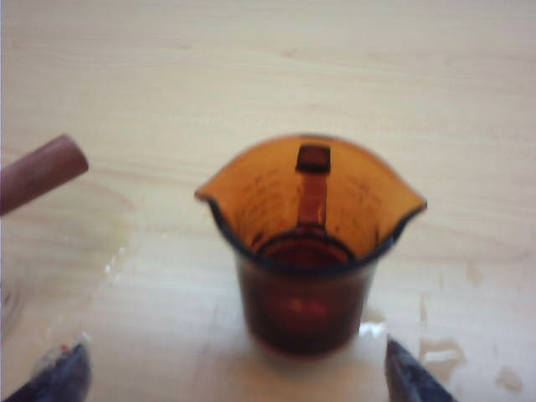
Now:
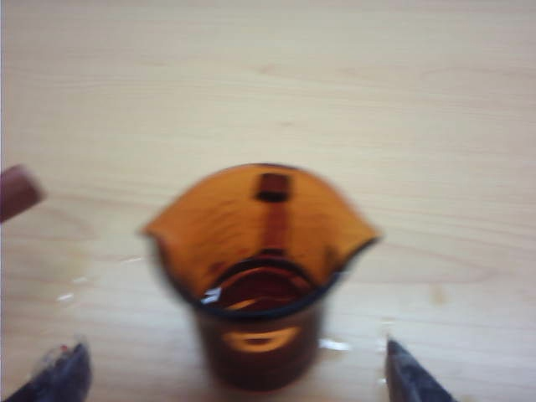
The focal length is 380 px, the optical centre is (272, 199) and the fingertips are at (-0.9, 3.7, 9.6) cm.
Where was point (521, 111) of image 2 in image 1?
out of view
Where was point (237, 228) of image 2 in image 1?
[279, 199]
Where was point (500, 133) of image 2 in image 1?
[526, 118]
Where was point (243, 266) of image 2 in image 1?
[283, 238]
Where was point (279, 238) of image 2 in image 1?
[318, 210]
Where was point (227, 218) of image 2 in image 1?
[270, 188]
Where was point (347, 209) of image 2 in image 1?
[394, 178]
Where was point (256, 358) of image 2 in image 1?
[301, 322]
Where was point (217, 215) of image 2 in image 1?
[261, 185]
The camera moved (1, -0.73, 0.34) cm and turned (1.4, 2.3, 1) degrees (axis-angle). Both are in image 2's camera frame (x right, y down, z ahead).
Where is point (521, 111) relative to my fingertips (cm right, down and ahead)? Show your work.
Same point in image 1: out of view, so can't triangulate
Depth ~ 26.4 cm
Right of the camera = (x - centre x) * depth / focal length = (521 - 272) * 26.4 / 380 = 17.3 cm
Down from the camera = (y - centre y) * depth / focal length = (111 - 199) * 26.4 / 380 = -6.1 cm
From the fingertips = (right, down, depth) - fingertips = (17.3, -6.1, 26.4) - (-0.9, 3.7, 9.6) = (18.2, -9.8, 16.8) cm
Between the fingers? no
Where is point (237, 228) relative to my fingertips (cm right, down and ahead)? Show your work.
Same point in image 1: (279, 199)
Lens distortion: small
Corrected for the turn = (279, 199) rotated by (-1.4, -2.3, -1) degrees = (264, 208)
Disparity in x = 264 - 237 = 27 px
Pixels from centre = 264 - 272 = -8 px
Depth = (focal length * move right - pixels from centre * move ahead) / disparity = (380 * 1 - (-8) * 0.34) / 27 = (380 - (-2.72)) / 27 = 382.72 / 27 = 14.2 cm
Right of the camera = (x - centre x) * depth / focal length = (237 - 272) * 14.2 / 380 = -1.3 cm
Down from the camera = (y - centre y) * depth / focal length = (228 - 199) * 14.2 / 380 = 1.1 cm
From the fingertips = (right, down, depth) - fingertips = (-1.3, 1.1, 14.2) - (-0.9, 3.7, 9.6) = (-0.4, -2.6, 4.6) cm
Between the fingers? no
